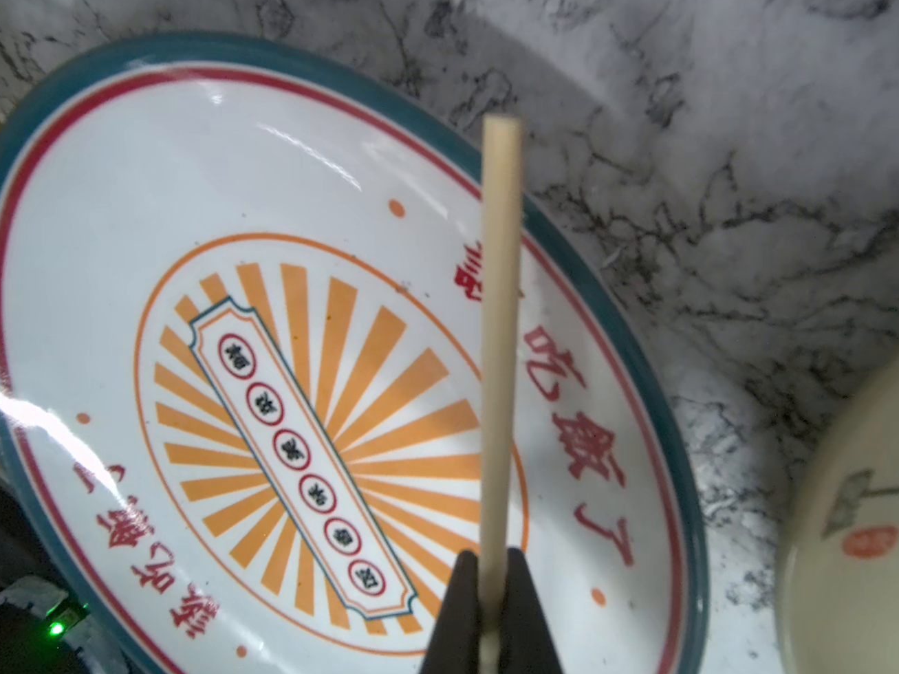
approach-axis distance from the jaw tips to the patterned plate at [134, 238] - 0.048 meters.
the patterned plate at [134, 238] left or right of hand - Left.
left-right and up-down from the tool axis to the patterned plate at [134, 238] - 0.090 meters to the left, 0.053 meters up.
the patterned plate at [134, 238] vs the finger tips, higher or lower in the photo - Higher.
